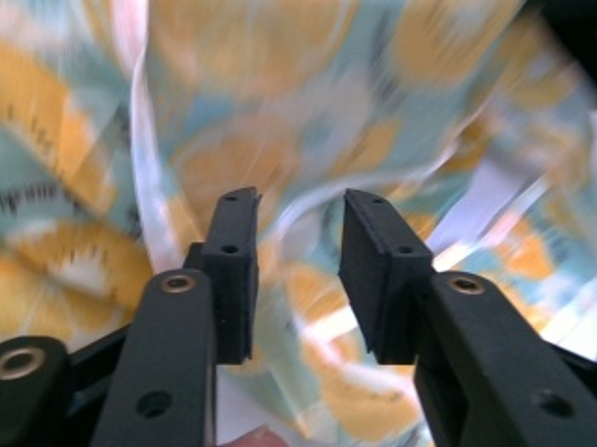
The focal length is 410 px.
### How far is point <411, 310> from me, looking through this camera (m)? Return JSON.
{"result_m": 0.082}

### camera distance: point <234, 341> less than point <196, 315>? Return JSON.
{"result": false}

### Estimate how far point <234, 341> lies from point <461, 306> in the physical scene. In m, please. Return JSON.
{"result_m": 0.043}

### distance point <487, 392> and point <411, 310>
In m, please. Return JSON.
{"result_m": 0.030}

